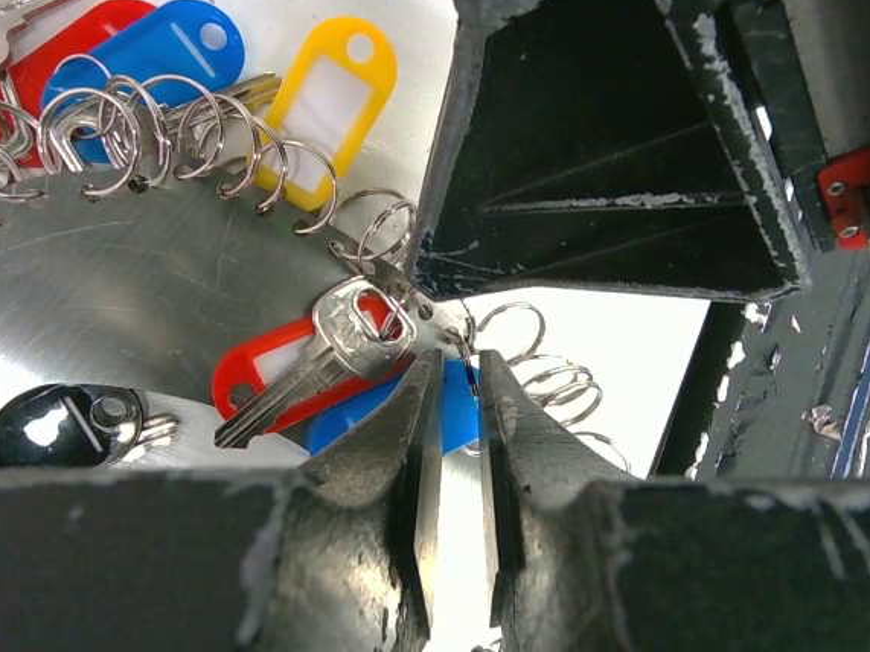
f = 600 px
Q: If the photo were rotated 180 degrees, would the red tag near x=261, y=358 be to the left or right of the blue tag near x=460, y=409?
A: right
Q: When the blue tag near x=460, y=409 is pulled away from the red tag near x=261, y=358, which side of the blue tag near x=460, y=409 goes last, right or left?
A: left
